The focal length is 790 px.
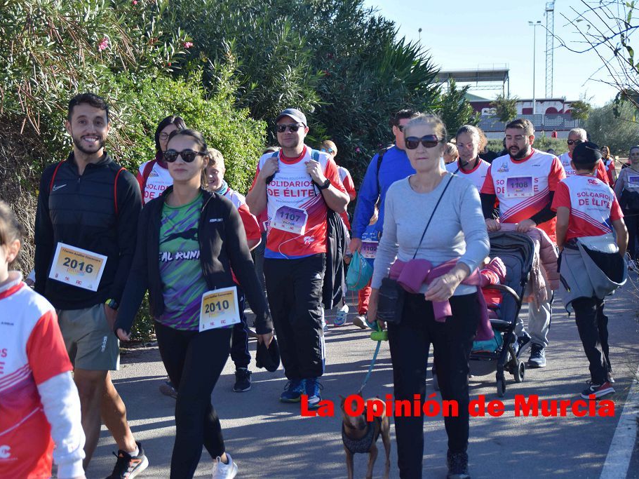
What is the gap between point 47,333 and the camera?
2776 mm

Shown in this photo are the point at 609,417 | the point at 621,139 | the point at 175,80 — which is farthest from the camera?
the point at 621,139

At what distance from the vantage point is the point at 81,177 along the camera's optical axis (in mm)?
4487

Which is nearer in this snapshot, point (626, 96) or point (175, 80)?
point (626, 96)

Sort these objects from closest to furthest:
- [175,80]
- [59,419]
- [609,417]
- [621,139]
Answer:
[59,419]
[609,417]
[175,80]
[621,139]

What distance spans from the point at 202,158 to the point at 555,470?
2.84m

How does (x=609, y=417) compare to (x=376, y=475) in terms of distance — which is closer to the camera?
(x=376, y=475)

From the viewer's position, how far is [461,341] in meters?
4.35

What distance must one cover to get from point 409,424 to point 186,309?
134 centimetres

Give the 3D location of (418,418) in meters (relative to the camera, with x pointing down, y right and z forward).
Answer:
(0.97, 0.53, 4.26)

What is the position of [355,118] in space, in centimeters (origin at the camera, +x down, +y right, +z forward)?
(-245, 74, 1600)

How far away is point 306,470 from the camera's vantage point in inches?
193

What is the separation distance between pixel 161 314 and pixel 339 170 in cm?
527

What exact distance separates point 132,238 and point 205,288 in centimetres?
61

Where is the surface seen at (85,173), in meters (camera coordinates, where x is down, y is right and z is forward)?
(-0.38, -1.34, 4.51)

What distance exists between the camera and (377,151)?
16435 mm

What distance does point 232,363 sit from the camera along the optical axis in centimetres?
776

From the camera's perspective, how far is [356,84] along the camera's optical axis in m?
16.1

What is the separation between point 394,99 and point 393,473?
12.8 m

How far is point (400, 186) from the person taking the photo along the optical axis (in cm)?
455

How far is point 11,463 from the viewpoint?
9.05 feet

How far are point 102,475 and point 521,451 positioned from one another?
267cm

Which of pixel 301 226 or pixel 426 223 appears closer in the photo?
pixel 426 223
